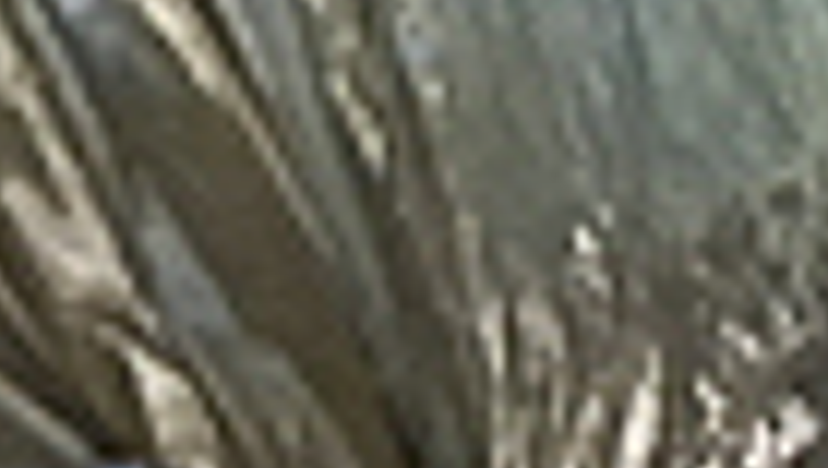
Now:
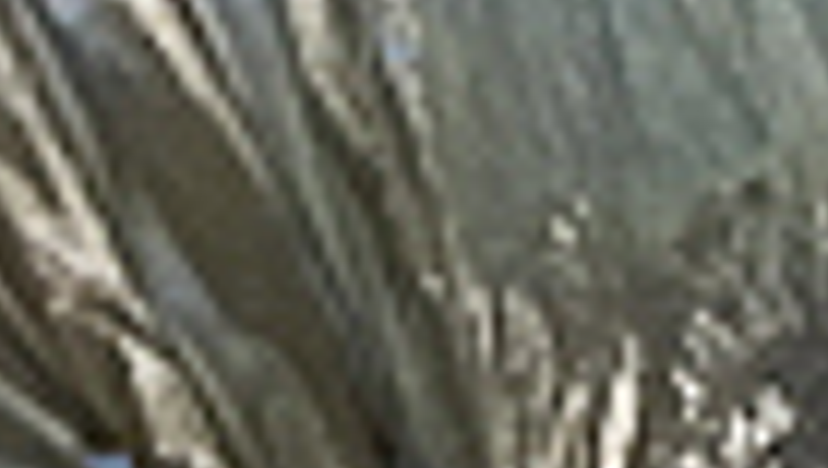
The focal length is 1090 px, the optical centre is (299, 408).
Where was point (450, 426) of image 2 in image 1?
[460, 437]
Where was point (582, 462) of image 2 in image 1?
out of view
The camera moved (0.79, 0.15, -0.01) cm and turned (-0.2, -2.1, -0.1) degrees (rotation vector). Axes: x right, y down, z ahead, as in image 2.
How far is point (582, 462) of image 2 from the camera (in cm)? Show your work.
Match in image 1: out of view, so can't triangulate
Estimated depth ≈ 14.0 cm
